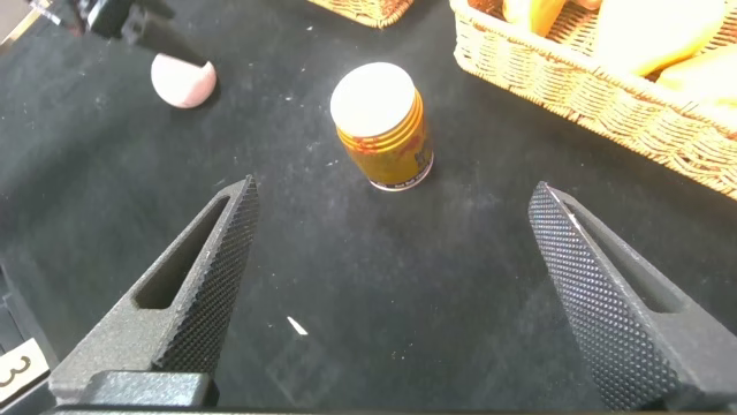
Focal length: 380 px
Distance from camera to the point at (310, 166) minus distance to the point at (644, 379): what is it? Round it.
About 29 centimeters
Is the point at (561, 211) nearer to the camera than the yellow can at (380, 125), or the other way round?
The point at (561, 211)
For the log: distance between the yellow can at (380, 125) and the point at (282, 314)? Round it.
About 18 centimeters
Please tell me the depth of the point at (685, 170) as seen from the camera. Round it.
About 26 centimeters
